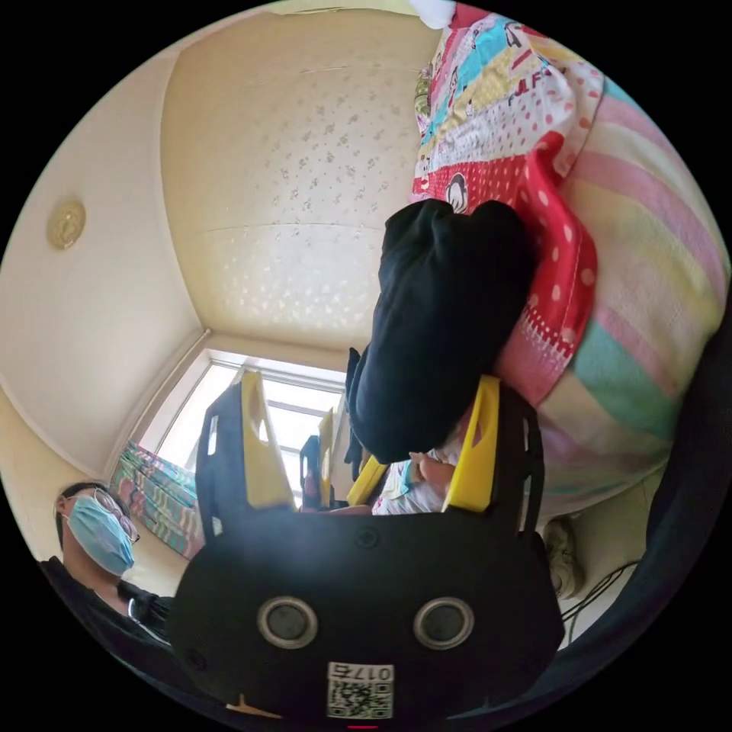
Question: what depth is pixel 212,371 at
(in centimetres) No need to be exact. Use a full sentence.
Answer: From where the picture was taken, pixel 212,371 is about 205 centimetres away.

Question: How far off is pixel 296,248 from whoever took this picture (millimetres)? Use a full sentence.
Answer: Pixel 296,248 is at a depth of 1388 millimetres.

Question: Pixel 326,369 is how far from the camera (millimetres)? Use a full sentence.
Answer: Along the camera's viewing axis, pixel 326,369 is 1952 millimetres out.

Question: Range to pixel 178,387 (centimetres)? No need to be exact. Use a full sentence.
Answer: The camera is separated from pixel 178,387 by 163 centimetres.

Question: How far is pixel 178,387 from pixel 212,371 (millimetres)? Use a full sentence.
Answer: From pixel 178,387 to pixel 212,371 it is 463 millimetres.

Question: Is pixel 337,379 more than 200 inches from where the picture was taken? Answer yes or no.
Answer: No

